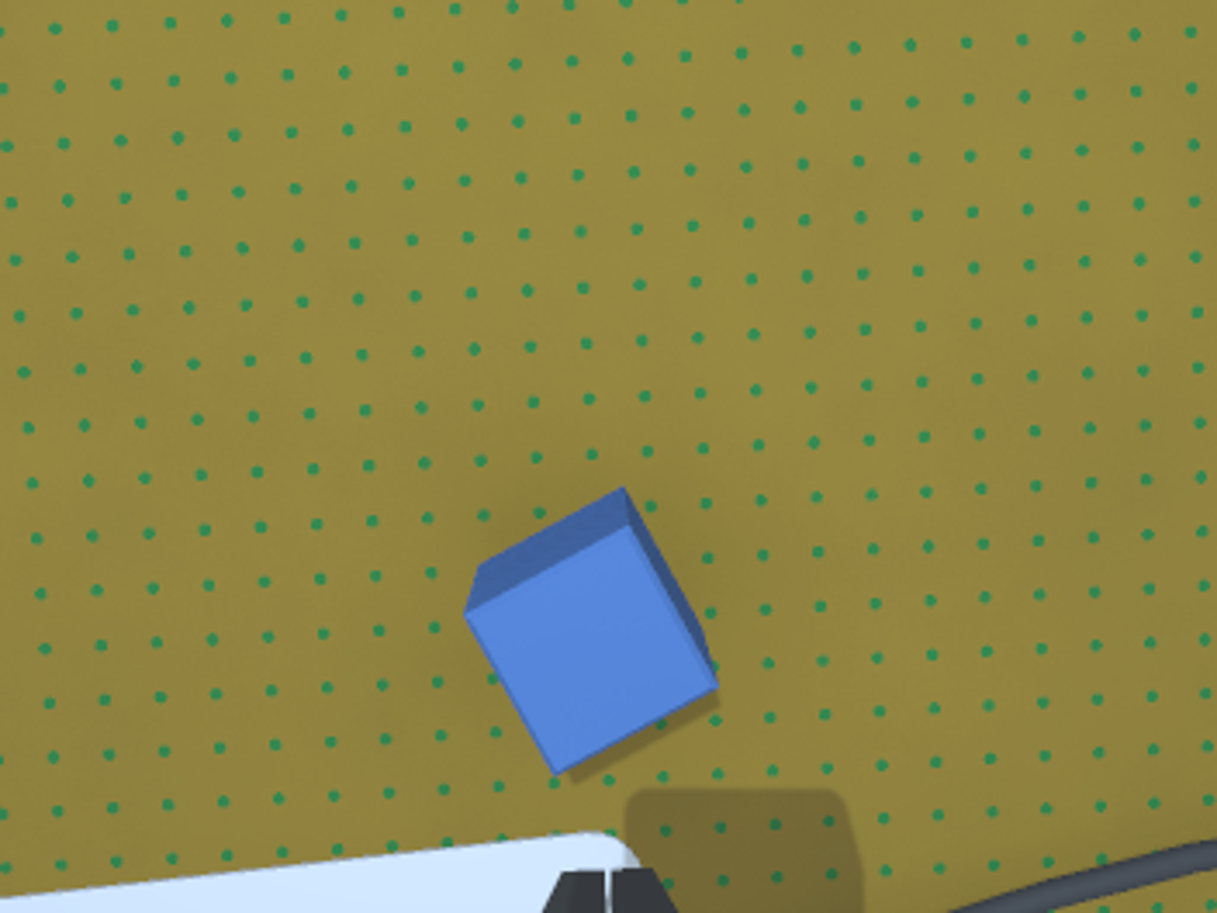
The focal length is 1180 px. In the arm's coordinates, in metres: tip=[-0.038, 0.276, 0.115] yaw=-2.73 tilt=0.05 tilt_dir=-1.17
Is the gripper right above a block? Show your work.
Block: pixel (589, 631)
Spot straight below the gripper: (603, 737)
Offset right in the image ≈ -0.002 m
Offset up in the image ≈ 0.018 m
Image right, in the arm's axes = (cos(yaw), sin(yaw)) = (cos(-2.73), sin(-2.73)) = (-0.916, -0.400)
Image up, in the arm's axes = (-sin(yaw), cos(yaw)) = (0.400, -0.916)
Move = offset right × image right + offset up × image up = -0.002 × (-0.916, -0.400) + 0.018 × (0.400, -0.916) = (0.009, -0.016) m
New position = tip + move = (-0.038, 0.276) + (0.009, -0.016) = (-0.029, 0.260) m
Distance to move = √(0.009² + (-0.016)²) = 0.018 m
Lined up (within 0.02 m)? 0.018 < 0.02, so yes
